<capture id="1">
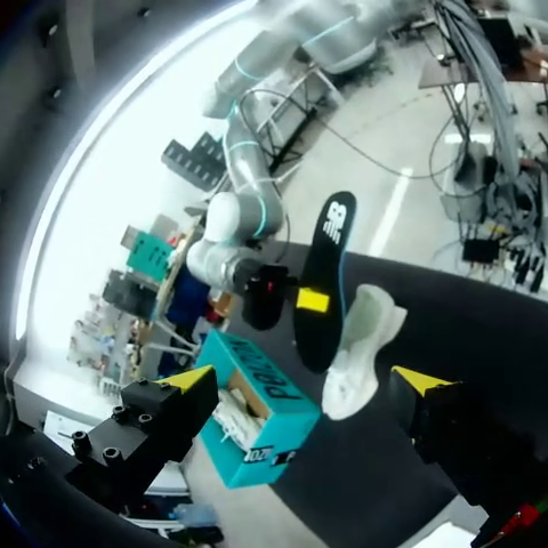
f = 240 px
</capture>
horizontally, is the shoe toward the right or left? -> Right.
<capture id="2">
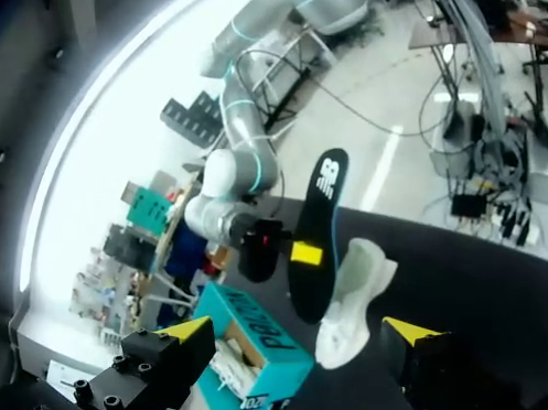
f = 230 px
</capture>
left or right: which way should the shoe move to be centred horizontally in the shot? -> Left.
